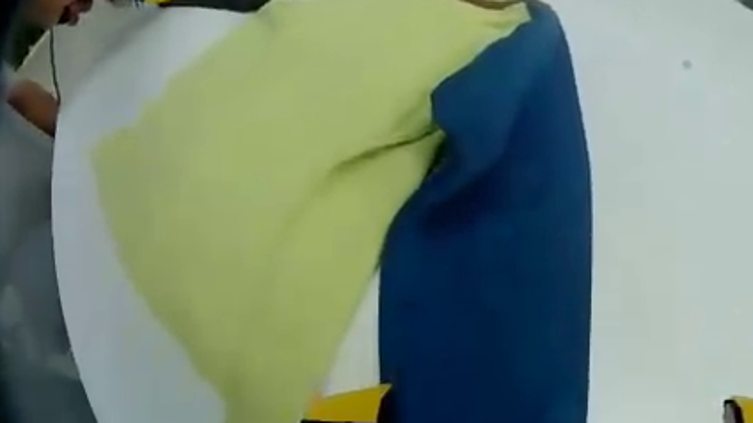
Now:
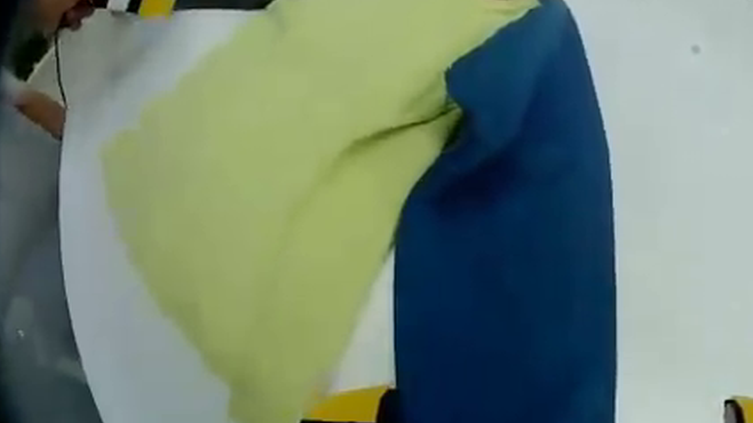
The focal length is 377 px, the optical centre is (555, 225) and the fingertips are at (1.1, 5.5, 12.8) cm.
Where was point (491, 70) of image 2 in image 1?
[477, 89]
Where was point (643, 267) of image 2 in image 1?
[620, 286]
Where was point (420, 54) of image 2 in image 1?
[410, 66]
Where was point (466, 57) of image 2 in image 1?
[453, 77]
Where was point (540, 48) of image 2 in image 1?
[528, 65]
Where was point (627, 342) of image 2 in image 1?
[602, 357]
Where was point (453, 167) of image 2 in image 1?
[437, 190]
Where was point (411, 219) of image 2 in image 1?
[396, 241]
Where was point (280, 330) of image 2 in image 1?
[271, 341]
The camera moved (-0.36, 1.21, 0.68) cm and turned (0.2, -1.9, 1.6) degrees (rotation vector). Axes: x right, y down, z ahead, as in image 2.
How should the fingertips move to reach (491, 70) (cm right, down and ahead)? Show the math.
Match in image 1: (477, 89)
Lens distortion: too large to triangulate
Estimated depth: about 20.4 cm
Right of the camera: about -3.8 cm
Down from the camera: about -9.0 cm
Offset = (right, down, depth) - fingertips = (-3.8, -9.0, 20.4) - (1.1, 5.5, 12.8) = (-4.9, -14.5, 7.6) cm
Would closing now pinch that exact spot? no
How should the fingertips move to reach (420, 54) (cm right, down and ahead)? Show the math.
Match in image 1: (410, 66)
Lens distortion: too large to triangulate
Estimated depth: about 25.0 cm
Right of the camera: about -10.2 cm
Down from the camera: about -12.9 cm
Offset = (right, down, depth) - fingertips = (-10.2, -12.9, 25.0) - (1.1, 5.5, 12.8) = (-11.3, -18.4, 12.2) cm
Would closing now pinch that exact spot? no
